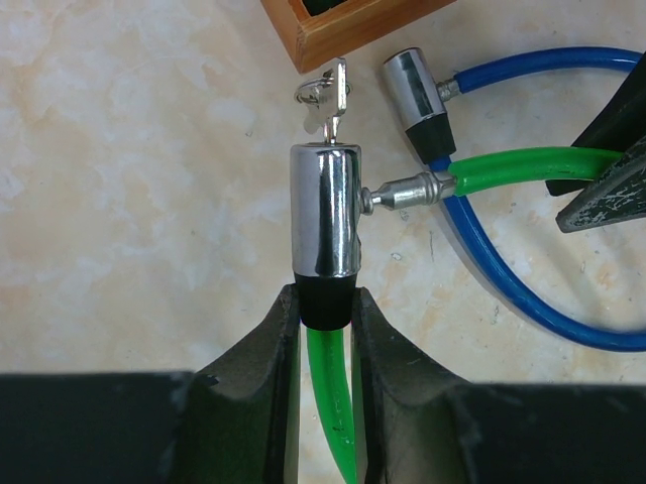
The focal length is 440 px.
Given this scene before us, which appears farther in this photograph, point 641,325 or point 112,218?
point 641,325

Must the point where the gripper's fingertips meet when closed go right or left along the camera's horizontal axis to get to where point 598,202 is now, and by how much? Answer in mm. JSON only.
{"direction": "right", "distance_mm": 99}

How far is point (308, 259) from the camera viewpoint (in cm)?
13.2

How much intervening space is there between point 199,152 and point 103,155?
2.04 inches

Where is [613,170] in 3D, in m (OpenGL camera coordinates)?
(0.101, 0.025, -0.149)

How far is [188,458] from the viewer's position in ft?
0.134

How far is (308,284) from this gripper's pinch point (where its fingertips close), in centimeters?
1.7

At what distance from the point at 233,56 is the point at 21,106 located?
0.118 meters

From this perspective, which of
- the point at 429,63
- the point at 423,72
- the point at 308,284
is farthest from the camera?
the point at 429,63

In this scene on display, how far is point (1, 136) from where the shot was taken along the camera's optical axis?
0.236 m

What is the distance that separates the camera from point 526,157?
0.493ft

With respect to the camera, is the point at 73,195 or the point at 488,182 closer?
the point at 488,182

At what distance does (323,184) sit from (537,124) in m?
0.195

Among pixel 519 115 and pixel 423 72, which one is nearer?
pixel 423 72

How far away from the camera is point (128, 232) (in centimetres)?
24.0

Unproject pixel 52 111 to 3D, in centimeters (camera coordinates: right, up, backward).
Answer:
(-14.8, 7.2, -23.8)

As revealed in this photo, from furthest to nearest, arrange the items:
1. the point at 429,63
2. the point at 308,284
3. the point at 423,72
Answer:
the point at 429,63 → the point at 423,72 → the point at 308,284

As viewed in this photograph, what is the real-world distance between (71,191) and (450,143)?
0.209m

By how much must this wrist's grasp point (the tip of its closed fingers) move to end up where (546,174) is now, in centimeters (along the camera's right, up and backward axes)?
(7.8, 4.3, -0.4)

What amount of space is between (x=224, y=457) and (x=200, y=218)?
0.204 meters

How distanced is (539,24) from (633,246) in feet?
0.486

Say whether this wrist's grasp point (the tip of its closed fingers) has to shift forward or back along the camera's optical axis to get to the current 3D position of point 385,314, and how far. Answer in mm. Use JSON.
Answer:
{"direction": "forward", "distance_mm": 102}

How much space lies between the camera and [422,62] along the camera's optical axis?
9.24 inches

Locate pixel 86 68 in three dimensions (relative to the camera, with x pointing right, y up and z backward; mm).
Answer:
(-131, 96, -240)

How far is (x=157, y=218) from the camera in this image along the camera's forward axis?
9.51 inches

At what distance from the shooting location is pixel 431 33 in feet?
0.842

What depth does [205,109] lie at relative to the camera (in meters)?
0.245
